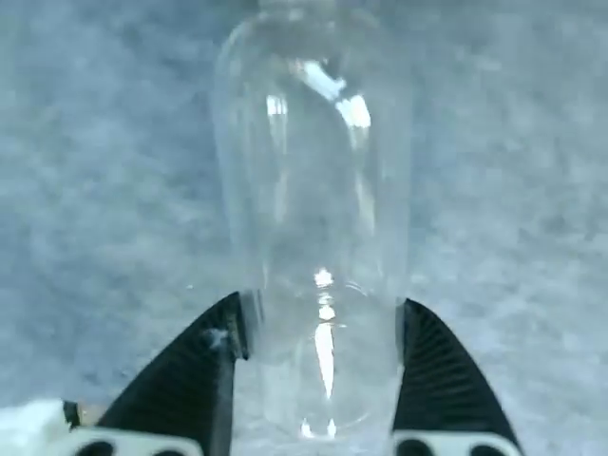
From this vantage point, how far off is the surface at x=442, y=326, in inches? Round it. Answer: Its depth is about 4 inches.
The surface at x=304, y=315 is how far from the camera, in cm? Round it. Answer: Looks like 13 centimeters.
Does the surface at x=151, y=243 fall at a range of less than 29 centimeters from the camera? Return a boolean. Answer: True
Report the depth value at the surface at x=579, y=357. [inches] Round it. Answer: 6 inches or so.
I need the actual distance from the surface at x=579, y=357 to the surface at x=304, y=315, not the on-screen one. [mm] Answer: 91 millimeters
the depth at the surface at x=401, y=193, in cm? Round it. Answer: It's 12 centimeters away.
